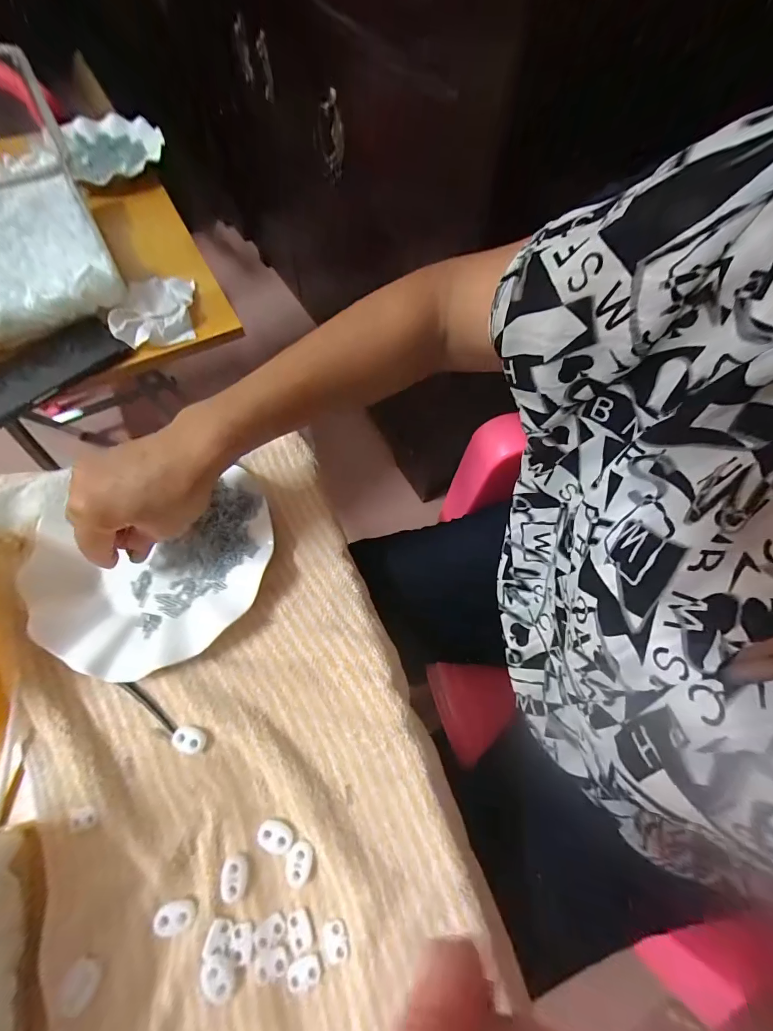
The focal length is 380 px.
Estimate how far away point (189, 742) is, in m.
0.26
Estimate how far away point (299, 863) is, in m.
0.24
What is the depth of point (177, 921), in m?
0.23
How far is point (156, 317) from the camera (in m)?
0.43
